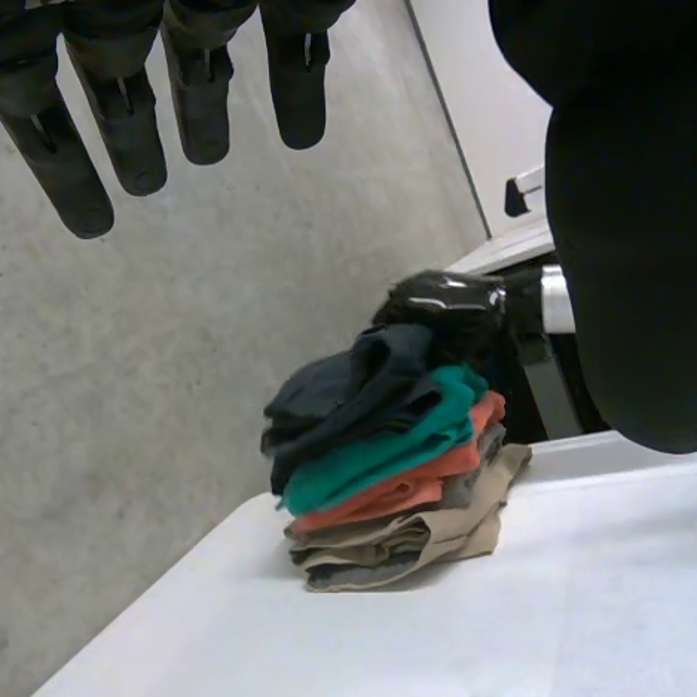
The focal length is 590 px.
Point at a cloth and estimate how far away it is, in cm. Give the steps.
Pixel: (361, 558)
Endpoints: (308, 583), (506, 495)
Apparent size = sqrt((506 - 308)^2 + (583 - 495)^2) = 217 px
True size ≈ 22.1 cm
Depth = focal length * true size / apparent size = 590 * 22.1 / 217 = 60.1 cm
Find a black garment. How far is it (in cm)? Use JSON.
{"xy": [370, 390], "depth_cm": 53.7}
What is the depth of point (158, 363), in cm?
88.8
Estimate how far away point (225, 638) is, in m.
0.571
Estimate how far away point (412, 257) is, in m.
1.844
